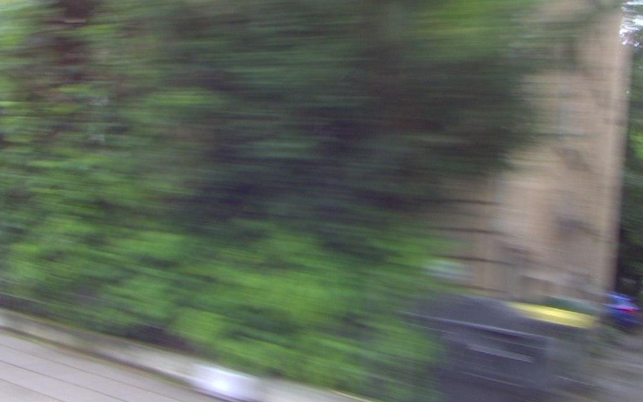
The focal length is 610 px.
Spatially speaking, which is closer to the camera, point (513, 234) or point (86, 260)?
point (86, 260)

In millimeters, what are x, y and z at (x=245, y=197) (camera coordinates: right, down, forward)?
(-864, -42, 6920)

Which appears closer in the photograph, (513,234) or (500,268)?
(500,268)

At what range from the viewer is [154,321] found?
278 inches

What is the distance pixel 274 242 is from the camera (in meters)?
6.63

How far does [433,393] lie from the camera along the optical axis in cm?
573

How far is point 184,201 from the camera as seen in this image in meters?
6.97

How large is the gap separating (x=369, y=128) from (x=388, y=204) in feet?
2.72

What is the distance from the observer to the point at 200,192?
270 inches

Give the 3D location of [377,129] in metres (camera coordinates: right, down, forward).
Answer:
(0.54, -0.69, 6.48)

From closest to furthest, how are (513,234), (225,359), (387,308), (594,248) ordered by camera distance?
(387,308) → (225,359) → (513,234) → (594,248)

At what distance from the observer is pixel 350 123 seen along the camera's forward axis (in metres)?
5.72

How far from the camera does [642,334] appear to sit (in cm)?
2680

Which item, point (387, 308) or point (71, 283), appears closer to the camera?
point (387, 308)

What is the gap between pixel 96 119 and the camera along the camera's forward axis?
8.75 meters

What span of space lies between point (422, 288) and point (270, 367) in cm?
173

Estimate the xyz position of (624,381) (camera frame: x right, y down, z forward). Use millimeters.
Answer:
(5815, 3399, 12594)

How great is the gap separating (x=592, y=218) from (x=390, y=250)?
549 inches

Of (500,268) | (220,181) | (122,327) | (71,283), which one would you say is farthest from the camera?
(500,268)

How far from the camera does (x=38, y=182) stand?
27.1 ft

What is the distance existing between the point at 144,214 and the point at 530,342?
15.3ft

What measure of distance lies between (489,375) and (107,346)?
455 cm

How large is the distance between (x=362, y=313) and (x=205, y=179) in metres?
2.28
